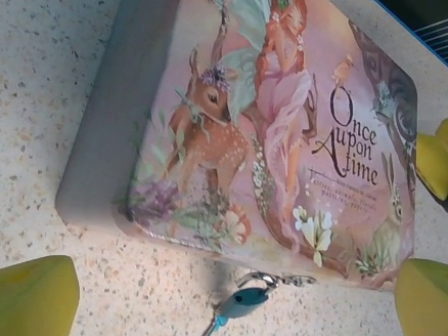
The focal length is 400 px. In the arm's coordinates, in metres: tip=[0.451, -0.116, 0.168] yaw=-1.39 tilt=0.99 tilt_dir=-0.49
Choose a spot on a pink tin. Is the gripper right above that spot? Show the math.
Pink tin: at (251, 122)
Spot straight below the gripper: (29, 249)
Error right in the image: about 0.074 m
Error up in the image: about 0.065 m
Image right, in the arm's axes = (cos(yaw), sin(yaw)) = (cos(-1.39), sin(-1.39)) = (0.180, -0.984)
Image up, in the arm's axes = (-sin(yaw), cos(yaw)) = (0.984, 0.180)
Move = error right * image right + error up * image up = 0.074 * (0.180, -0.984) + 0.065 * (0.984, 0.180) = (0.077, -0.061) m
Target = tip + move = (0.451, -0.116) + (0.077, -0.061) = (0.528, -0.177) m
Distance to move = sqrt(0.077^2 + (-0.061)^2) = 0.098 m
Lined up (within 0.02 m)? 0.098 >= 0.02, so no
